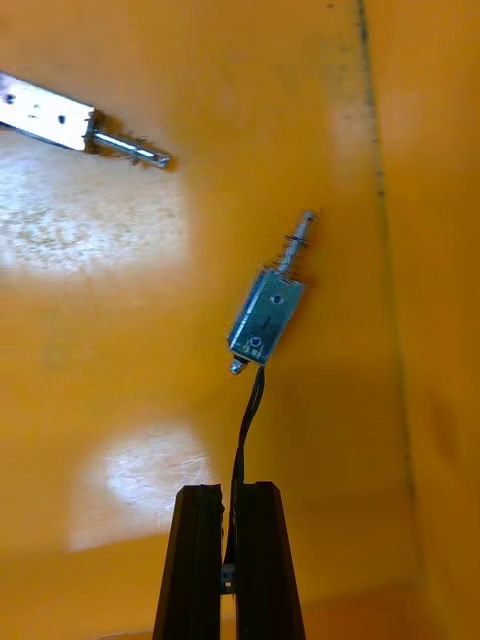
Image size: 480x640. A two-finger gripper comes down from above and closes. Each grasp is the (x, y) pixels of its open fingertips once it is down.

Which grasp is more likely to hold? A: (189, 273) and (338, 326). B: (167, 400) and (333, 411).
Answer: A

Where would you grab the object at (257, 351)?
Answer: [[219, 274], [316, 319]]

